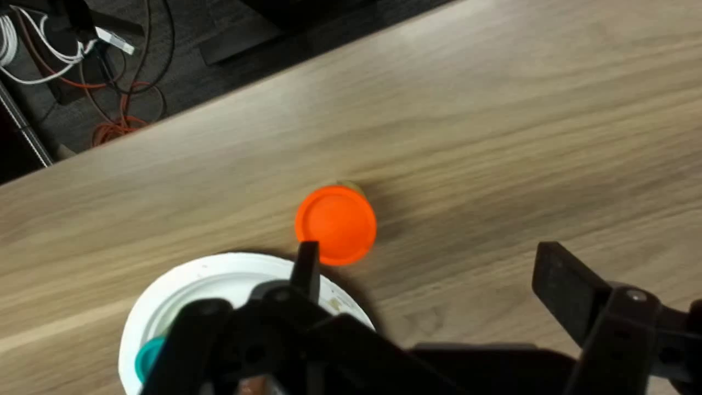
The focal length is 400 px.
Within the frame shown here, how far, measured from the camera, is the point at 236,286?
32.2cm

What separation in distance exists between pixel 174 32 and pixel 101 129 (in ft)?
1.426

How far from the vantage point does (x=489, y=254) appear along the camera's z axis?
0.306 meters

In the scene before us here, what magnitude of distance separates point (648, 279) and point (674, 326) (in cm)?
23.6

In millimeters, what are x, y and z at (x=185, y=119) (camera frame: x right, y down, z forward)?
(-123, -59, 296)

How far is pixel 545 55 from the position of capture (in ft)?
0.879

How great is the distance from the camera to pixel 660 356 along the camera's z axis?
113mm

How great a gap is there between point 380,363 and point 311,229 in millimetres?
176

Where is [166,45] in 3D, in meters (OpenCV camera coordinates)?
(-0.612, -0.507, 1.319)

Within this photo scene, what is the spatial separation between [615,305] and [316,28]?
1305mm

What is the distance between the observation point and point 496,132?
0.928ft

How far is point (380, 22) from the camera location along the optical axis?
124.8 cm

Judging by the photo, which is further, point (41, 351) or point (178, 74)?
point (178, 74)

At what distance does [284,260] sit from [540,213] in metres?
0.191

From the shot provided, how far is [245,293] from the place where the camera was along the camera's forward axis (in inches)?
12.78

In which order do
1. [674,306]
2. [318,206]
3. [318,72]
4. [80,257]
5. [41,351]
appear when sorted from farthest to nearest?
[41,351] → [80,257] → [674,306] → [318,72] → [318,206]

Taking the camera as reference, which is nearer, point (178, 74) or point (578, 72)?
point (578, 72)

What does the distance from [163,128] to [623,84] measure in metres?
0.324

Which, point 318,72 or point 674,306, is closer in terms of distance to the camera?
point 318,72

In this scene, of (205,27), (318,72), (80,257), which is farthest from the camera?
(205,27)

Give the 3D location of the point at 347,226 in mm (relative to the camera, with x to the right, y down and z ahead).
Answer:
(-4, 17, 253)

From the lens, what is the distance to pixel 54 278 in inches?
13.27

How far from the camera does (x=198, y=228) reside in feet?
1.040
